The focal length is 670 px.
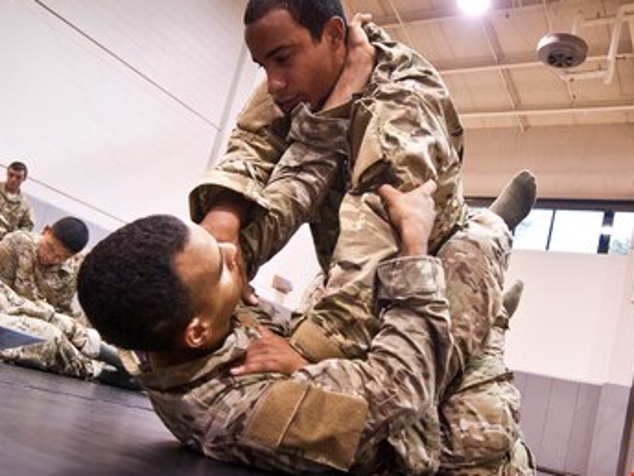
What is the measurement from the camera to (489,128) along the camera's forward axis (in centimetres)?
1118

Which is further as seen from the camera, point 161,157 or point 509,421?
point 161,157

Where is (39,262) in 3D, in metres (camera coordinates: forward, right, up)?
(3.98, -1.69, -0.15)

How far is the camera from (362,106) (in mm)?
1571

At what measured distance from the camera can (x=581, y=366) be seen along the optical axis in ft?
31.9

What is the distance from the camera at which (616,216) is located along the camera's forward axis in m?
10.4

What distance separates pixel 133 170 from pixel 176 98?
92 centimetres

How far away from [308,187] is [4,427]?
97cm

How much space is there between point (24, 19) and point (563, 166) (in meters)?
7.98

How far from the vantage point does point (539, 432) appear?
9.55m

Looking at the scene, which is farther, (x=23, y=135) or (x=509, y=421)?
(x=23, y=135)

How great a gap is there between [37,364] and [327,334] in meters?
1.92

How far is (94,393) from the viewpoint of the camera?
2.27 metres

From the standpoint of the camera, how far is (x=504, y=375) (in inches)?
69.7

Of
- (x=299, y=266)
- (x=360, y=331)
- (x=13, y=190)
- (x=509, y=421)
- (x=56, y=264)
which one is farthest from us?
(x=299, y=266)

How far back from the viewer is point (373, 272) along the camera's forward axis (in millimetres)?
1350

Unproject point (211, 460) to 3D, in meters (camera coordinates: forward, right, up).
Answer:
(1.15, -0.19, -0.39)

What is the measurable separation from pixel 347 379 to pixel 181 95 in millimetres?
6310

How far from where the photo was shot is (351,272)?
137 cm

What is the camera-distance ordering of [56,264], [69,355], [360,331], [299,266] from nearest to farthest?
1. [360,331]
2. [69,355]
3. [56,264]
4. [299,266]

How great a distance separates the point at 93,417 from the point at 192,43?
626 centimetres

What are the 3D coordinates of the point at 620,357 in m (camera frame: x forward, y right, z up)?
(9.45, 4.13, -1.63)

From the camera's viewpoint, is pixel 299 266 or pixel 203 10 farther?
pixel 299 266
